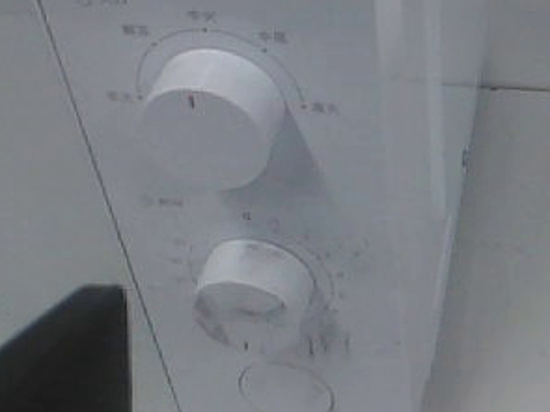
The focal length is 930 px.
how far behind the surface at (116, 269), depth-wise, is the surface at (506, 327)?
89 mm.

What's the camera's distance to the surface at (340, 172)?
273 mm.

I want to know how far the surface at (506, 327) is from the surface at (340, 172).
183 mm.

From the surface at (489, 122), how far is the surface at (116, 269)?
270 mm.

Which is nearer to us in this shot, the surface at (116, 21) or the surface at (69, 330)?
The surface at (69, 330).

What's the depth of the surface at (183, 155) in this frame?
260 mm.

